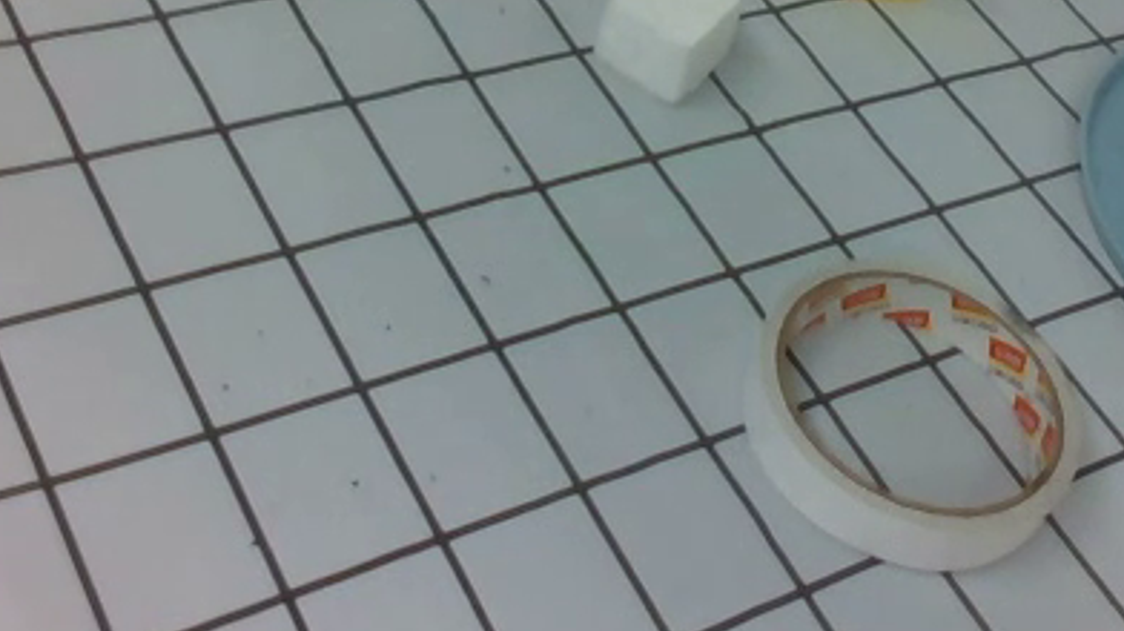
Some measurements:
[request] camera to the tape roll distance pls
Measure in centimeters. Answer in JSON.
[reply] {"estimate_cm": 43.2}
[request] I'm curious how wide the tape roll is. Measure in centimeters. Answer in JSON.
[reply] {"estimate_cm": 8.5}
